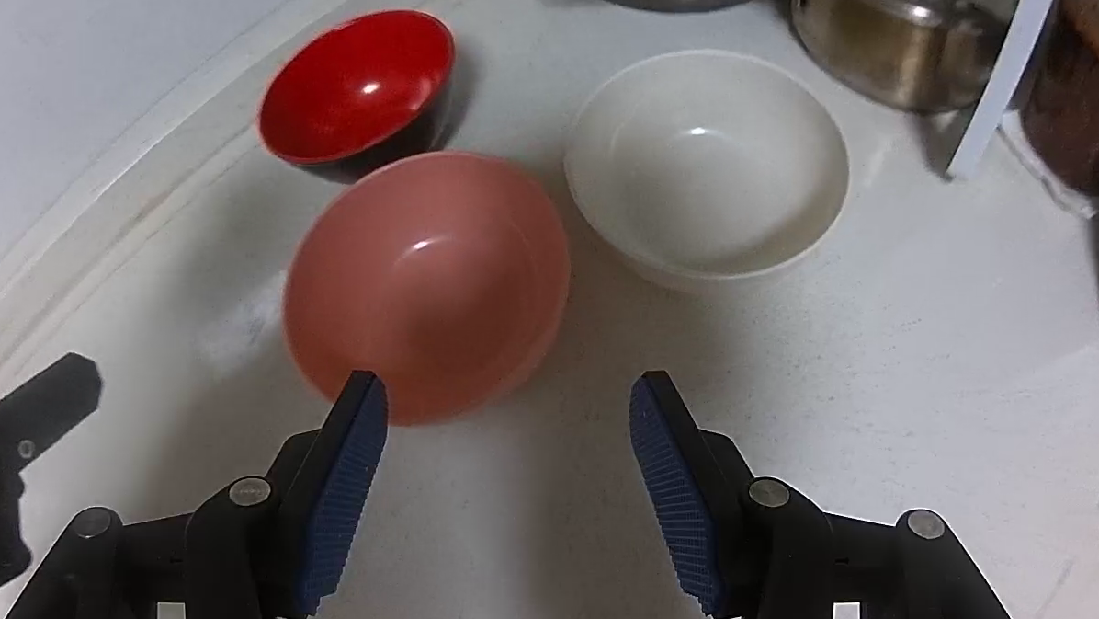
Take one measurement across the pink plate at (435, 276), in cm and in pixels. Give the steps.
Real size: about 12.8 cm
Edge pixels: (291, 351), (561, 225)
Size in pixels = sqrt((561 - 291)^2 + (351 - 225)^2) = 298 px
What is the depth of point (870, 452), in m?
0.194
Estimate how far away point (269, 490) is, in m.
0.072
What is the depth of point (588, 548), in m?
0.206
